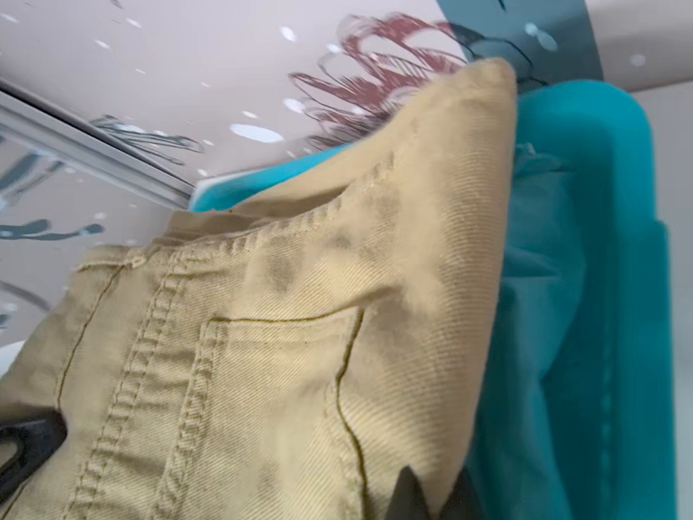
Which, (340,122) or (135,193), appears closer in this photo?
(340,122)

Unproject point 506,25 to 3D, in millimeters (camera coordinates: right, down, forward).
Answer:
(108, -147, 252)

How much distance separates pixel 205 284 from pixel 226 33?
23.5 cm

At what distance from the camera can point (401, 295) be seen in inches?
4.90

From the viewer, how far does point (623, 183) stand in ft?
0.447

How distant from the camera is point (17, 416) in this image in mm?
215

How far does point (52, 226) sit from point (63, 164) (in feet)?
0.250

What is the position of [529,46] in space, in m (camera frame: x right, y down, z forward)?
(0.127, -0.138, 0.257)

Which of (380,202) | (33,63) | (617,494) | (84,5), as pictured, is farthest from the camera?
(33,63)

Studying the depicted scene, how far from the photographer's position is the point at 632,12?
0.689 feet

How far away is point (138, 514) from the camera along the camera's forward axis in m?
0.172

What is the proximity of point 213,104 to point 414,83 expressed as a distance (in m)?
0.234

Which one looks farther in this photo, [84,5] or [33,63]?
[33,63]

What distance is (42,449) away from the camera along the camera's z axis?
0.664 feet

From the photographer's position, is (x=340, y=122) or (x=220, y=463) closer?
(x=220, y=463)

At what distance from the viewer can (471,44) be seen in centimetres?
27.5

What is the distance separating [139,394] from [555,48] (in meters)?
0.302

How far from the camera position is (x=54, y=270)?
0.612 m

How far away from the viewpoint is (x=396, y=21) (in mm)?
285

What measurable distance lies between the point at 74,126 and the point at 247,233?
501 millimetres

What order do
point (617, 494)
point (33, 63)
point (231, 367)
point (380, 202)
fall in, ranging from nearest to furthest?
point (617, 494)
point (380, 202)
point (231, 367)
point (33, 63)

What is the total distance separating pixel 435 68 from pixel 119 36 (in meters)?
0.288

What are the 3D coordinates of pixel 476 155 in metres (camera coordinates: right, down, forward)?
(0.043, -0.031, 0.124)
